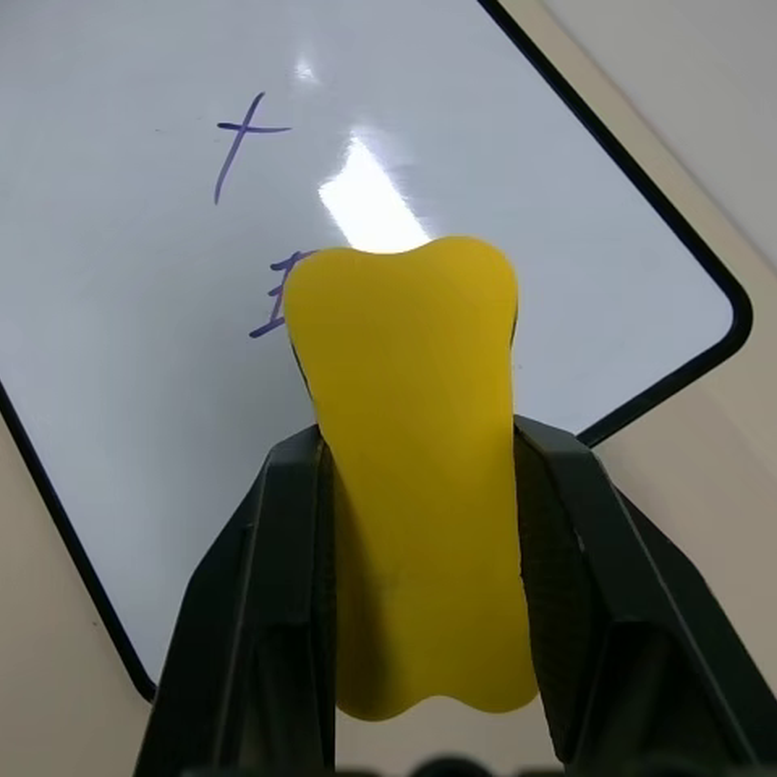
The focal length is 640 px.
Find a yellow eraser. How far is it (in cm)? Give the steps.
Pixel: (400, 335)
Edge pixels: (396, 254), (438, 694)
Apparent size = sqrt((438 - 396)^2 + (694 - 254)^2) = 442 px
True size: about 6.2 cm
Distance = focal length * true size / apparent size = 640 * 6.2 / 442 = 9.0 cm
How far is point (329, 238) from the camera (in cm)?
19.3
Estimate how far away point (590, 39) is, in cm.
19.6
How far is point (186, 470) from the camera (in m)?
0.192
